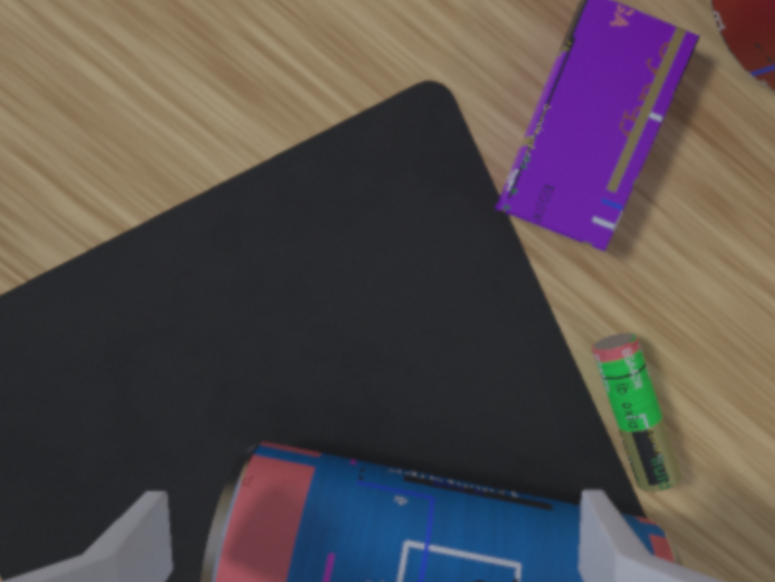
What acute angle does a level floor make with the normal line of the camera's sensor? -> ~80°
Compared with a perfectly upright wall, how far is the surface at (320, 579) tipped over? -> ~77°
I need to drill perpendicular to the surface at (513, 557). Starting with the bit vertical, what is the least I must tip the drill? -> ~45°
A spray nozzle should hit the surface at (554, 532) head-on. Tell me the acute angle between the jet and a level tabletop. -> ~23°
